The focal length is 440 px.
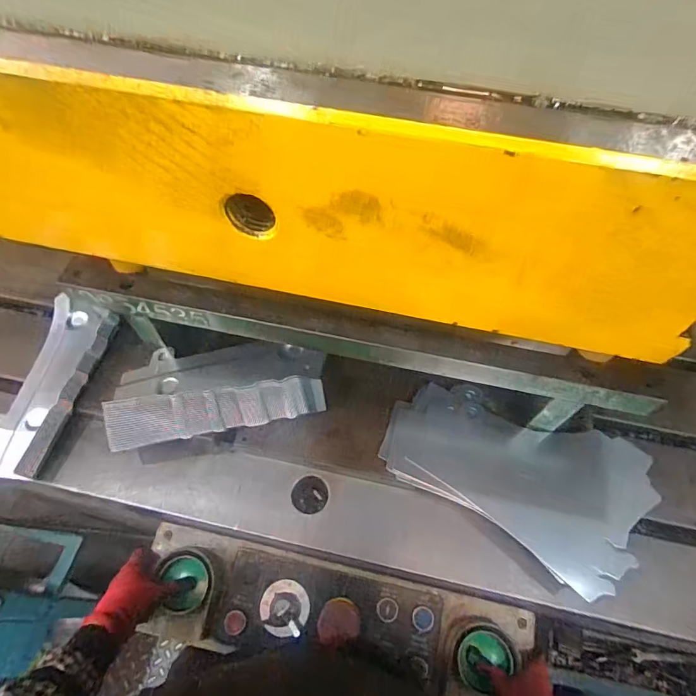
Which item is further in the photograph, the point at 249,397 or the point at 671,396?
the point at 671,396

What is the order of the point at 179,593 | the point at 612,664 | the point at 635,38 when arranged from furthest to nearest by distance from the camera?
the point at 612,664 > the point at 179,593 > the point at 635,38

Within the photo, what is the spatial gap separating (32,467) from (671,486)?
0.938m

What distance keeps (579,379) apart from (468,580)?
300mm

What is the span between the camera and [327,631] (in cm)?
58.4

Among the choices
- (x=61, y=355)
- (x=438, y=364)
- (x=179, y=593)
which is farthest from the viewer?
(x=61, y=355)

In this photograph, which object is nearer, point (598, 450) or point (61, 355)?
point (598, 450)

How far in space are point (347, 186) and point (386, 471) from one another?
1.666ft

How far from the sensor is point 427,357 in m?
0.539

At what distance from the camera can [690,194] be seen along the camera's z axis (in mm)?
135

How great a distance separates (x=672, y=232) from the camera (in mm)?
147

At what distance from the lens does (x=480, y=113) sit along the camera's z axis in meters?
0.141

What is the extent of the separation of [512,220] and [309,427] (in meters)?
0.525

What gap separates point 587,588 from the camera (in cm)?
53.1

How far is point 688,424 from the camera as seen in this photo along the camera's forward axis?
729mm

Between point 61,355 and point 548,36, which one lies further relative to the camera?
point 61,355

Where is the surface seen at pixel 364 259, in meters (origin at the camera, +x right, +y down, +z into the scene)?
(0.007, -0.039, 0.192)

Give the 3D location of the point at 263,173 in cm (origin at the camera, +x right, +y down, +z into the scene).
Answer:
(-3.2, -6.6, 16.4)

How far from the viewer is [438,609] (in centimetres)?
61.2

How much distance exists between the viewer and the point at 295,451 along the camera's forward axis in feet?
2.057

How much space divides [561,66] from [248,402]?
50.2 centimetres

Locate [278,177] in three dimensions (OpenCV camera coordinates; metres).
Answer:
(-0.026, -0.064, 0.165)

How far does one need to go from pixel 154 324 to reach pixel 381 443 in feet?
1.190
